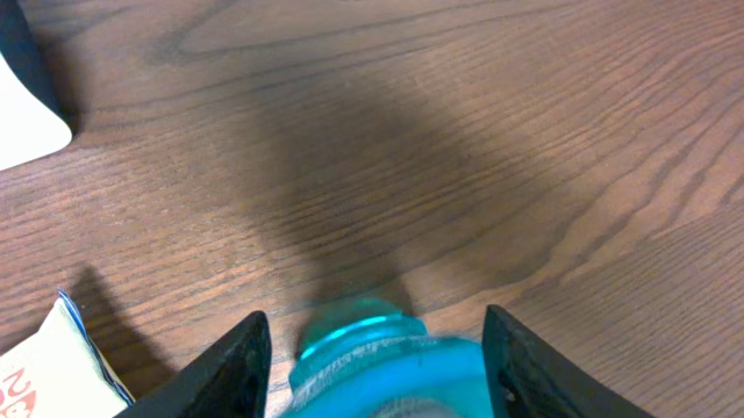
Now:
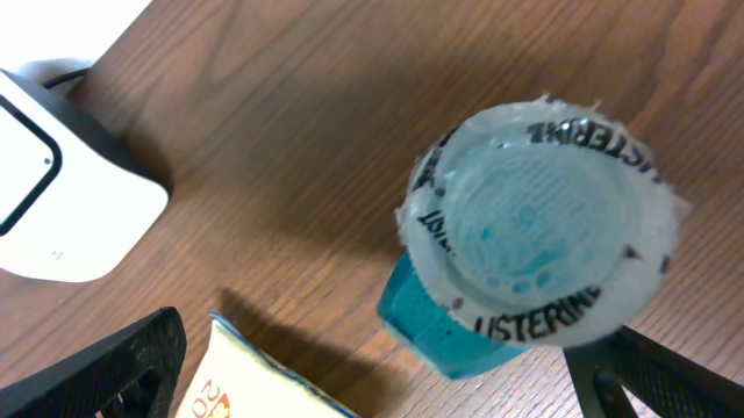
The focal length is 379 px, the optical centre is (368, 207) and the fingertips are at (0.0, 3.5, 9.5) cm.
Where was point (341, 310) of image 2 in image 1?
[206, 339]
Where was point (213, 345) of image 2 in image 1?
[45, 326]
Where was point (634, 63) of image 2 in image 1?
[539, 236]
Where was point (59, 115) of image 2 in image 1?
out of view
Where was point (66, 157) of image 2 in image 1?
out of view
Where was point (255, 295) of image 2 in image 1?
[120, 287]
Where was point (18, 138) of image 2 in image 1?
out of view
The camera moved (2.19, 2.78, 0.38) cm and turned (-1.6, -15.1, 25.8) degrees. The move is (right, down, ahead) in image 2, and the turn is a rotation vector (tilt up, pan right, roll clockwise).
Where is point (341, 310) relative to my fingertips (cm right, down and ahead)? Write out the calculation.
In image 1: (206, 339)
Lens distortion: small
With the camera's turn undone = (206, 339) rotated by (1.6, 15.1, -25.8) degrees = (377, 353)
Shift in y = 353 - 310 = 43 px
Pixels from centre = 353 - 207 = 146 px
Depth = (focal length * move down - pixels from centre * move ahead) / shift = (379 * 2.78 - 146 * 0.38) / 43 = (1053.62 - 55.48) / 43 = 998.14 / 43 = 23.2 cm
Right of the camera = (x - centre x) * depth / focal length = (341 - 368) * 23.2 / 379 = -1.7 cm
Down from the camera = (y - centre y) * depth / focal length = (310 - 207) * 23.2 / 379 = 6.3 cm
Offset = (right, down, depth) - fingertips = (-1.7, 6.3, 23.2) - (0.0, 3.5, 9.5) = (-1.7, 2.8, 13.7) cm
Between the fingers? no
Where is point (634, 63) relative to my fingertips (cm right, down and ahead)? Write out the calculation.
In image 1: (539, 236)
Lens distortion: small
With the camera's turn undone = (539, 236) rotated by (1.6, 15.1, -25.8) degrees = (668, 114)
Shift in y = 114 - 63 = 51 px
Pixels from centre = 114 - 207 = -93 px
Depth = (focal length * move down - pixels from centre * move ahead) / shift = (379 * 2.78 - (-93) * 0.38) / 51 = (1053.62 - (-35.34)) / 51 = 1088.96 / 51 = 21.4 cm
Right of the camera ~ 15.2 cm
Down from the camera ~ -8.3 cm
Offset = (right, down, depth) - fingertips = (15.2, -8.3, 21.4) - (0.0, 3.5, 9.5) = (15.2, -11.8, 11.9) cm
Between the fingers? no
